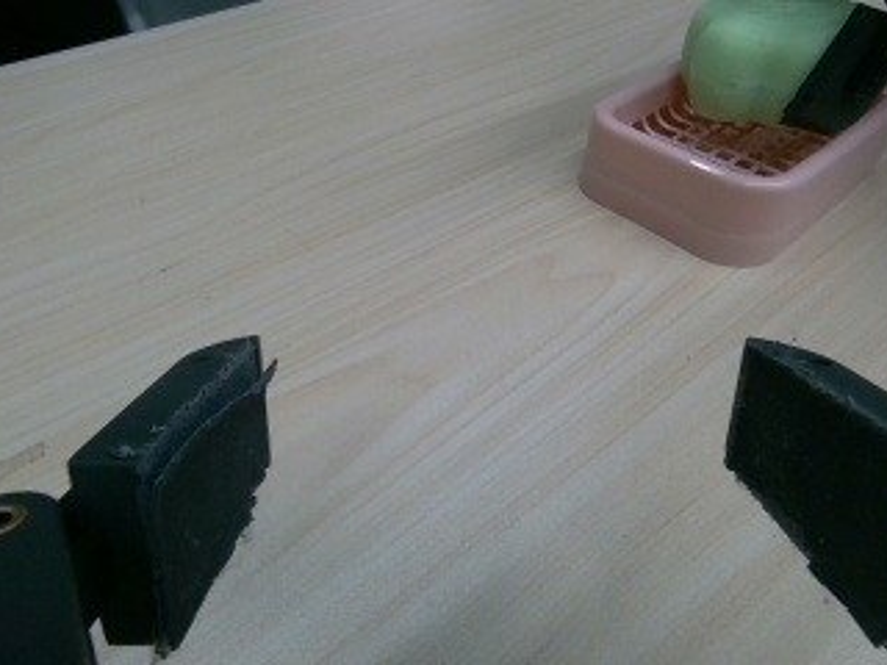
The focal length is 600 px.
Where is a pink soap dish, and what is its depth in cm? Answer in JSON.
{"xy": [724, 187], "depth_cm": 20.7}
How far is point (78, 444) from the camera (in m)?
0.176
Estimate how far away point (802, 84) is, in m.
0.211
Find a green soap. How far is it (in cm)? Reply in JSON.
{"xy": [758, 40], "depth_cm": 21.4}
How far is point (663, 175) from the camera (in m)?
0.222
